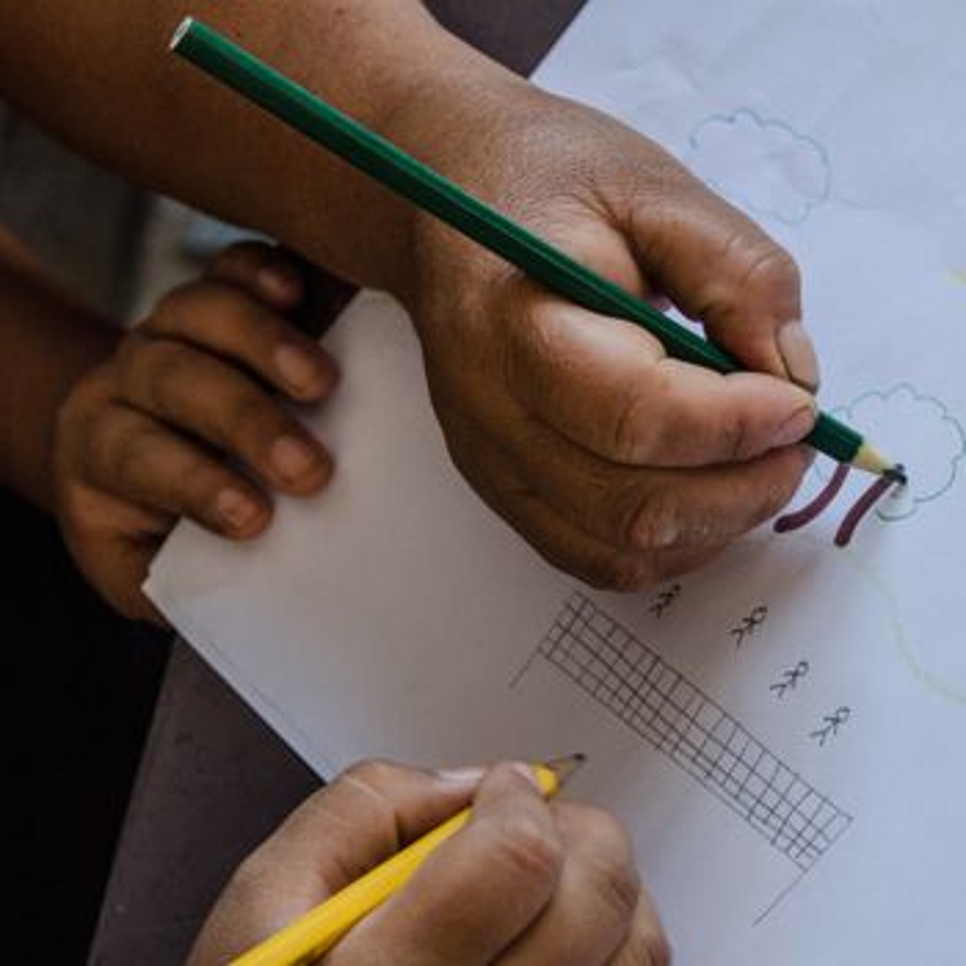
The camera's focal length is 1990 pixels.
* **true length of the green colored pencil at column 476, row 216 (m):** 0.168
* **the green colored pencil at column 476, row 216_width (m):** 0.007
* **camera range to the green colored pencil at column 476, row 216 (m):** 0.400
